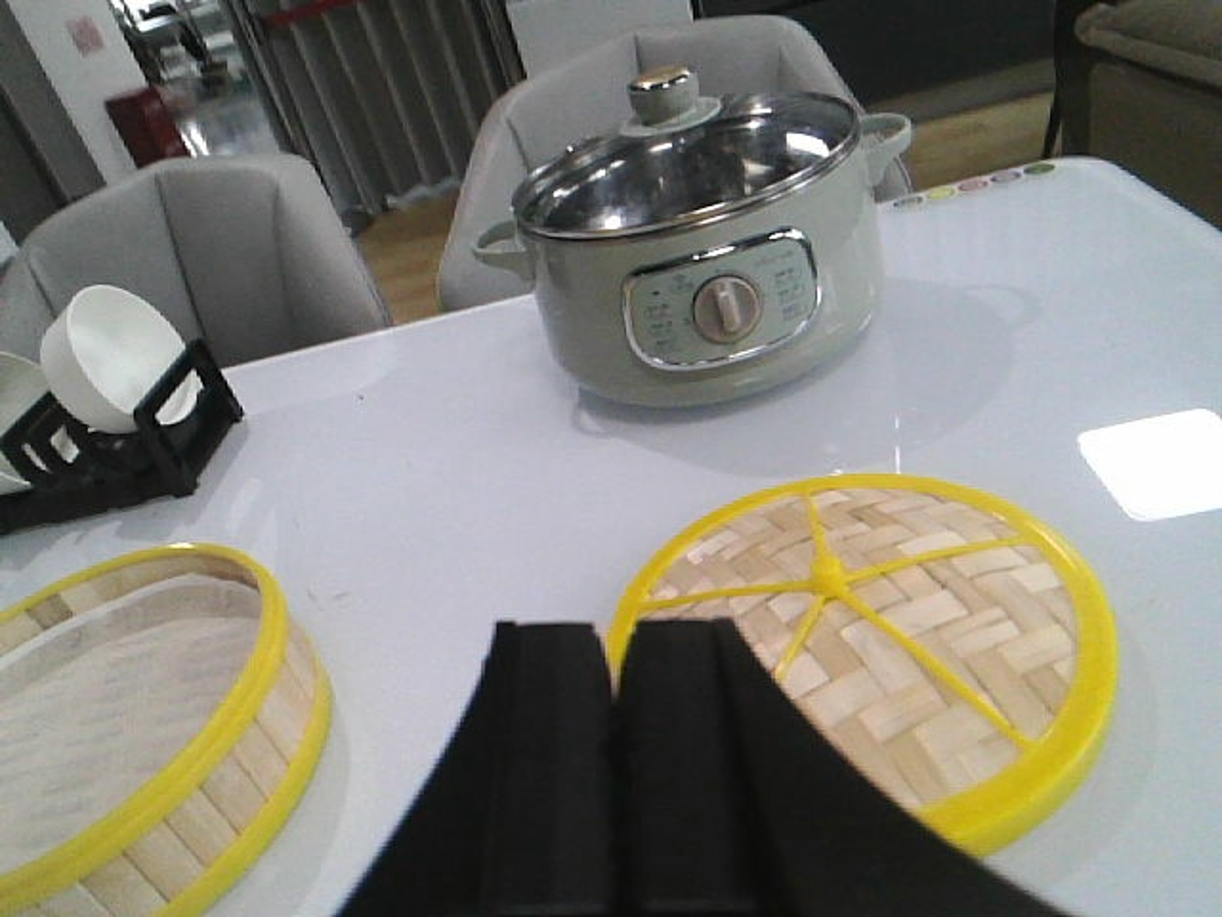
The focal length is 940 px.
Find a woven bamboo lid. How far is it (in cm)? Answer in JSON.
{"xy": [936, 629], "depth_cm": 38.8}
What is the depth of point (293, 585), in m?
0.599
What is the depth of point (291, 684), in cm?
45.9
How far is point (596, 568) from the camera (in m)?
0.535
